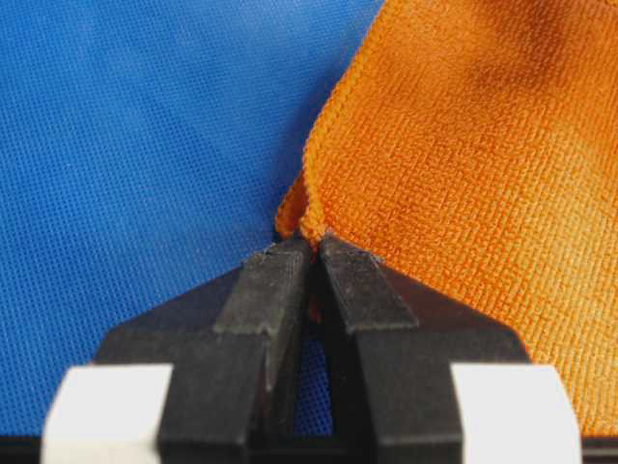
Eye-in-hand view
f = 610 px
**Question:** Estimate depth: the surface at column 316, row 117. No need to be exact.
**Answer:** Approximately 18 centimeters.

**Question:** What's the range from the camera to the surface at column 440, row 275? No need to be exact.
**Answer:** That's 17 centimeters.

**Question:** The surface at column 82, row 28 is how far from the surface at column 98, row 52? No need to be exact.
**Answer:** Roughly 1 centimeter.

